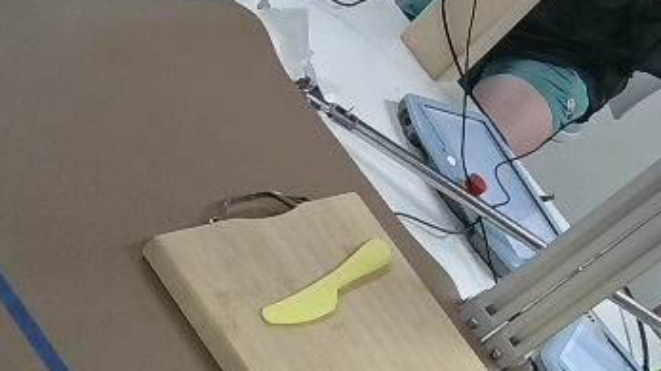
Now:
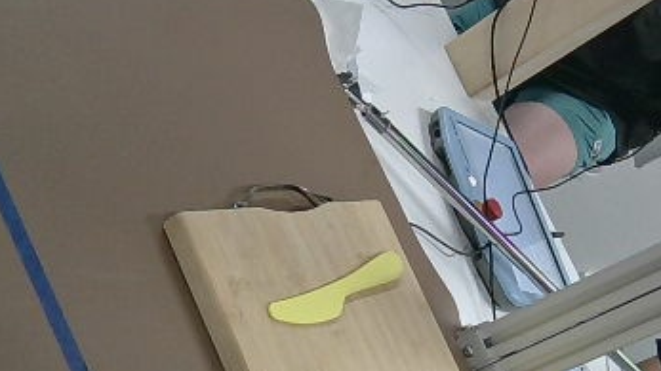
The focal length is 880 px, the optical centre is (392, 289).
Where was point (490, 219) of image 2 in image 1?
[475, 194]
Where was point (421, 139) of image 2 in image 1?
[393, 129]
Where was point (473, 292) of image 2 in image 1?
[471, 267]
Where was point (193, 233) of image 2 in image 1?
[173, 253]
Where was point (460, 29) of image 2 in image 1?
[411, 16]
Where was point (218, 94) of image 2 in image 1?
[175, 117]
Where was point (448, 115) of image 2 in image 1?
[415, 101]
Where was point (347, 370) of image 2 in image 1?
[352, 360]
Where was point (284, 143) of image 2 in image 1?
[250, 153]
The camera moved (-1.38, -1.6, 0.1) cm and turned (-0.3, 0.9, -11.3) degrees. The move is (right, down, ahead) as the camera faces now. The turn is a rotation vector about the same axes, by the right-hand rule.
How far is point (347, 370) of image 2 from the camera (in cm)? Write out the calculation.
Same point in image 1: (352, 360)
Lens distortion: small
With the camera's turn undone = (352, 360) rotated by (0.3, -0.9, 11.3) degrees = (326, 345)
Disparity in y = 345 - 370 = -25 px
Pixels from centre = 345 - 289 = 56 px
Depth = (focal length * move down - pixels from centre * move ahead) / disparity = (880 * (-1.6) - 56 * 0.1) / (-25) = (-1408 - 5.6) / (-25) = -1413.6 / (-25) = 56.5 cm
